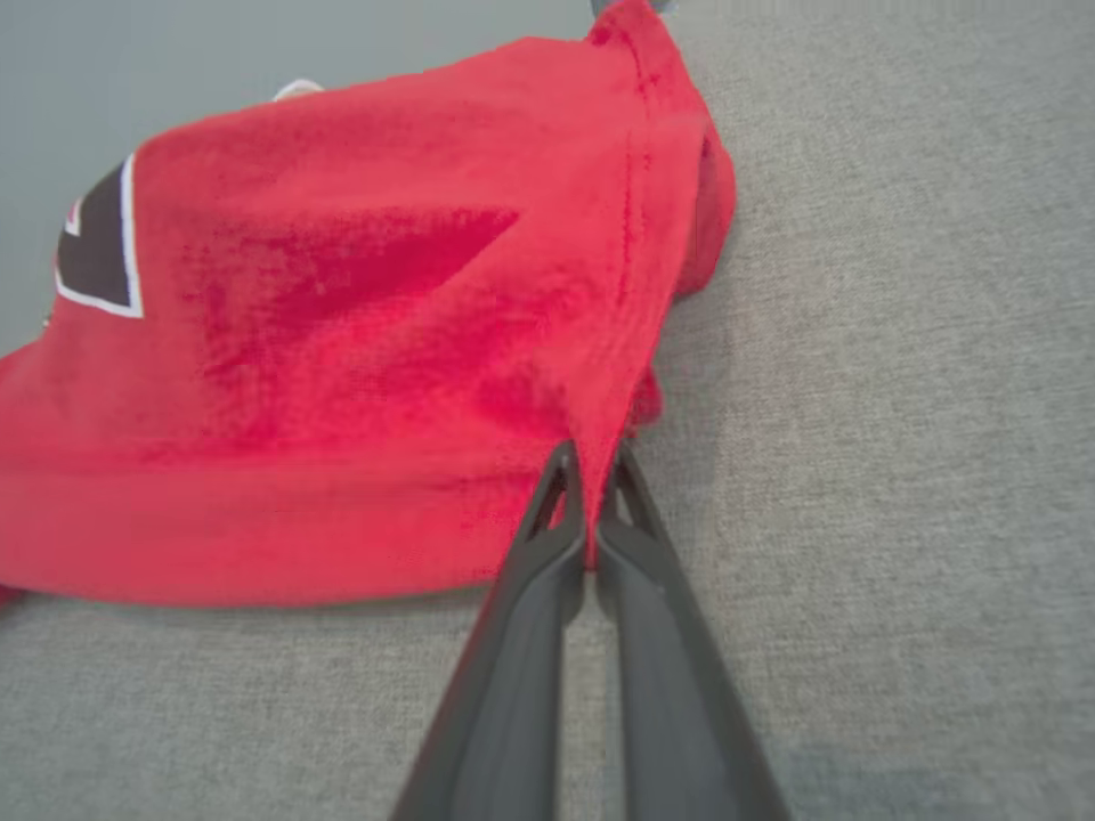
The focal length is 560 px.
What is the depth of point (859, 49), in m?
0.202
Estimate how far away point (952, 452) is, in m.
0.121
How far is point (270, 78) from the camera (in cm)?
57.6
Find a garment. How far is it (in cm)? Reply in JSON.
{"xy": [354, 378], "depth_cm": 14.7}
